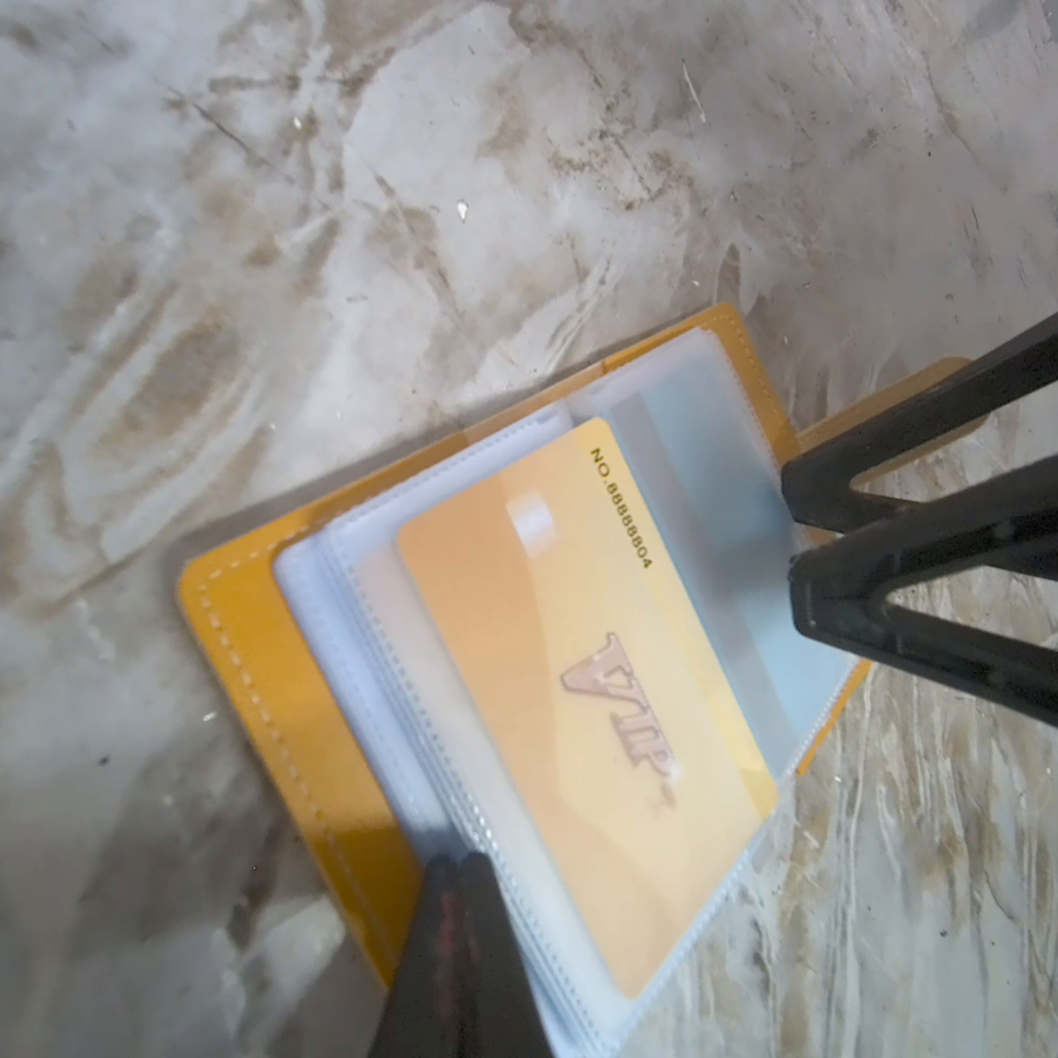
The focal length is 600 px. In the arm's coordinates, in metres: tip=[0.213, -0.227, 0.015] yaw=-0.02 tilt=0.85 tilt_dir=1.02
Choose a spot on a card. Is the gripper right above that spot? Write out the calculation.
Card: at (547, 582)
Where the gripper would land: (428, 889)
Offset right in the image ~ 0.017 m
Offset up in the image ~ 0.048 m
Image right, in the arm's axes = (cos(yaw), sin(yaw)) = (cos(-0.02), sin(-0.02)) = (1.000, -0.020)
Image up, in the arm's axes = (-sin(yaw), cos(yaw)) = (0.020, 1.000)
Move = offset right * image right + offset up * image up = 0.017 * (1.000, -0.020) + 0.048 * (0.020, 1.000) = (0.018, 0.048) m
Target = tip + move = (0.213, -0.227) + (0.018, 0.048) = (0.231, -0.179) m
Length of the move = sqrt(0.018**2 + 0.048**2) = 0.051 m
Lined up (within 0.02 m)? 0.051 >= 0.02, so no
